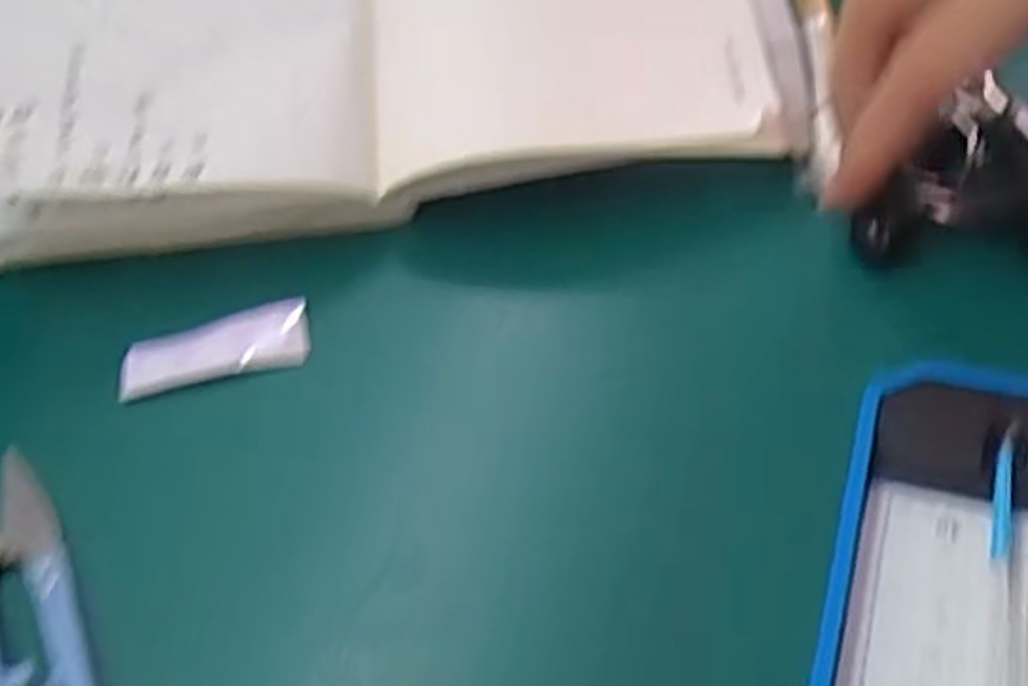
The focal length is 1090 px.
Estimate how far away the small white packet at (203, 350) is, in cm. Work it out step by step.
Edges: (120, 369), (308, 328)
True size ≈ 5.0 cm
Size in pixels = √((308 - 120)² + (369 - 328)²) = 192 px
Depth = focal length × true size / size in pixels = 1090 × 5.0 / 192 = 28.4 cm
